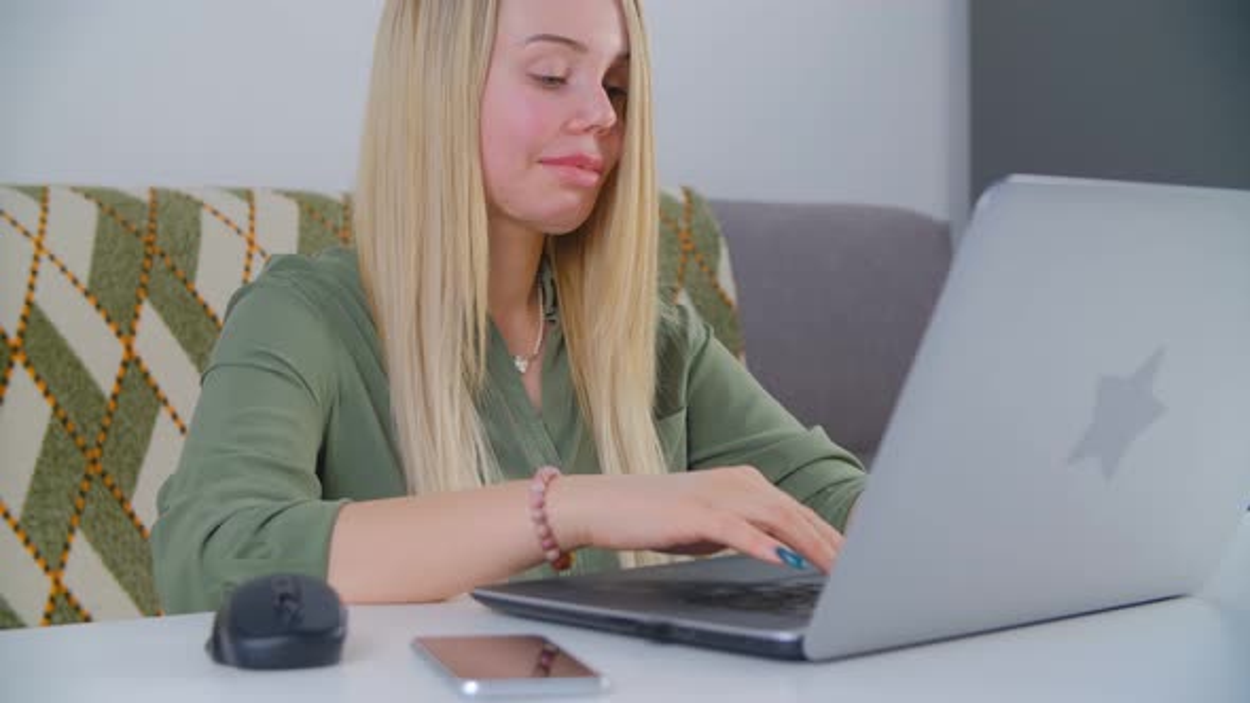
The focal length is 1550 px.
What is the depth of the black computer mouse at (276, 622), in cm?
68.1
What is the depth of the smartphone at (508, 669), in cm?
65.0
